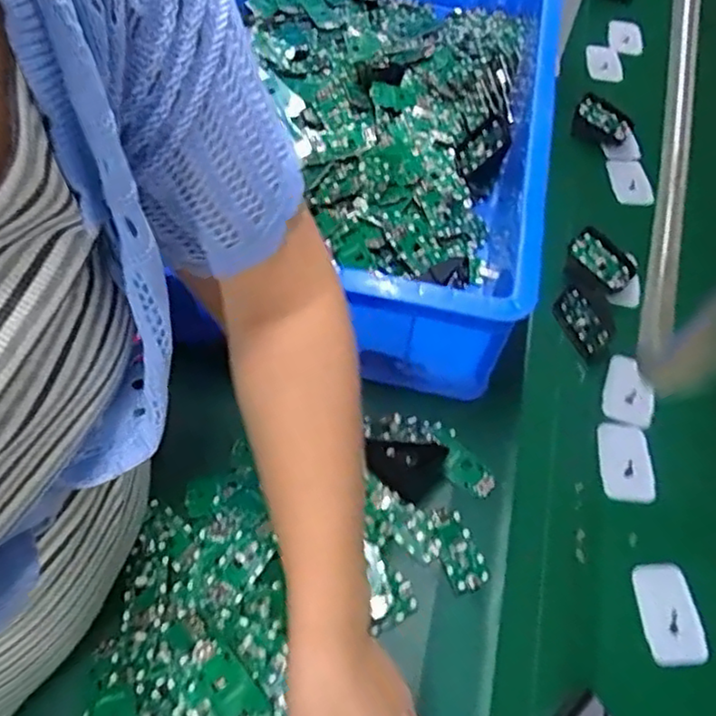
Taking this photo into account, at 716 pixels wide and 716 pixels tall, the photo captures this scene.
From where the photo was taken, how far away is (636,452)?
0.585 m

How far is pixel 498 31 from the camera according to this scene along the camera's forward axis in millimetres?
858

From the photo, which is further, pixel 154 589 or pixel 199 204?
pixel 154 589

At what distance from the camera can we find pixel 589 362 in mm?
635

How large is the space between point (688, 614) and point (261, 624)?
32.6 centimetres

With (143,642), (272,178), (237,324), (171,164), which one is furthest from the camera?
(143,642)

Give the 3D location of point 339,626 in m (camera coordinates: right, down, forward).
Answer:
(-0.010, 0.143, 0.352)

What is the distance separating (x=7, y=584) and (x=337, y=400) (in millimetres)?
175

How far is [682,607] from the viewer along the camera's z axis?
51.1cm

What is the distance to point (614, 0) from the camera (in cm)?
97.8

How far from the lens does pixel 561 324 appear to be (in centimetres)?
65.8

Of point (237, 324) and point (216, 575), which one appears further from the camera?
point (216, 575)

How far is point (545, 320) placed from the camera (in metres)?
0.665

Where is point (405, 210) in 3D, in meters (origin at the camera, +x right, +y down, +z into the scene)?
(0.048, -0.148, 0.664)

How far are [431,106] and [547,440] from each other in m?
0.403

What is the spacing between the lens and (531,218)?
20.71 inches

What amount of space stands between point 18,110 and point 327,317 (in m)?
0.189

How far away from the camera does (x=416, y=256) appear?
2.105ft

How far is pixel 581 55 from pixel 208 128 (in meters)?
0.804

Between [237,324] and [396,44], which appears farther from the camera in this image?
[396,44]

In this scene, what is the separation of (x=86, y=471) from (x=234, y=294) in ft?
0.370

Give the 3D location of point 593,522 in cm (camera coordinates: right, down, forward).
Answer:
(19.6, 13.7, 55.0)

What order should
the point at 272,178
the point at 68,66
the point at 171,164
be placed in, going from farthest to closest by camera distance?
the point at 272,178 > the point at 171,164 > the point at 68,66
